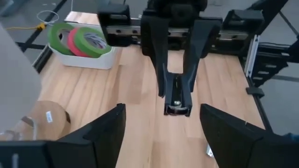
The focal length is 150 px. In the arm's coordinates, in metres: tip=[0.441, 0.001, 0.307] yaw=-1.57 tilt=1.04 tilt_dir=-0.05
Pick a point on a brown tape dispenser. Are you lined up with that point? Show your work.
Brown tape dispenser: pixel (46, 116)
Going straight down, the gripper lands at: (163, 116)
Error right in the image ≈ -0.255 m
Error up in the image ≈ 0.126 m
Image right, in the arm's axes = (cos(yaw), sin(yaw)) = (cos(-1.57), sin(-1.57)) = (0.001, -1.000)
Image up, in the arm's axes = (-sin(yaw), cos(yaw)) = (1.000, 0.001)
Move = error right × image right + error up × image up = -0.255 × (0.001, -1.000) + 0.126 × (1.000, 0.001) = (0.126, 0.255) m
Goal = tip + move = (0.441, 0.001) + (0.126, 0.255) = (0.567, 0.256) m
Length of the move = √(0.126² + 0.255²) = 0.284 m
Lined up (within 0.02 m)? 0.284 ≥ 0.02, so no
